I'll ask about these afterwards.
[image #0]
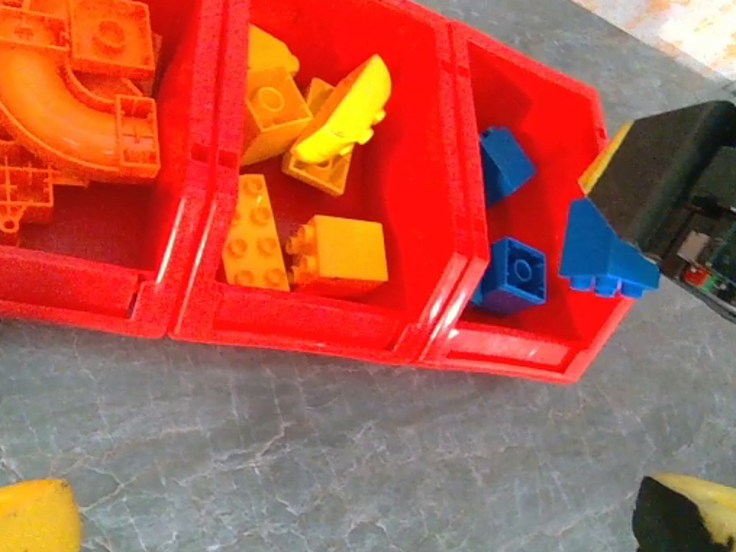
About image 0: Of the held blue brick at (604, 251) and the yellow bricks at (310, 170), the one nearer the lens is the held blue brick.
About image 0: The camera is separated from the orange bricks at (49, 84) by 22 centimeters.
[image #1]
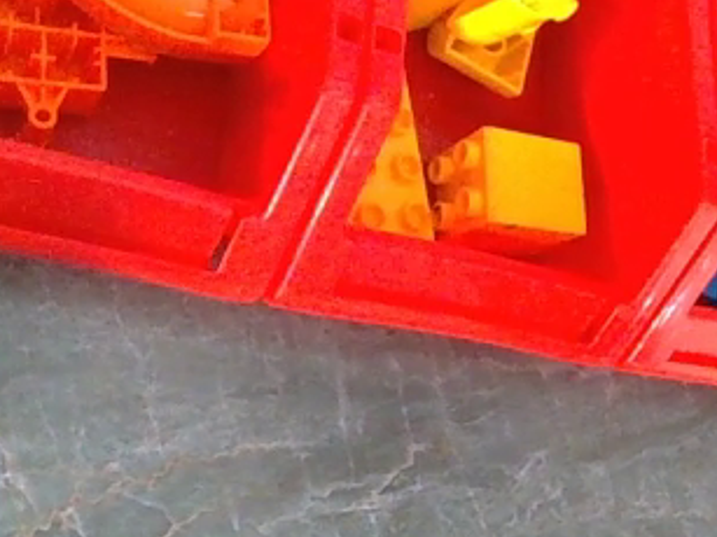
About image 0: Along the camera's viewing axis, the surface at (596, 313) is 33 centimeters out.
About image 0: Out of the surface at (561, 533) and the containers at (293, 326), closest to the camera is the containers at (293, 326).
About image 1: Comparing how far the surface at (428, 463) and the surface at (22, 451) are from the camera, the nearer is the surface at (22, 451).
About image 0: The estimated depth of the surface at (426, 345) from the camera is 28 centimeters.
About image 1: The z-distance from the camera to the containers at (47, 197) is 22 centimeters.
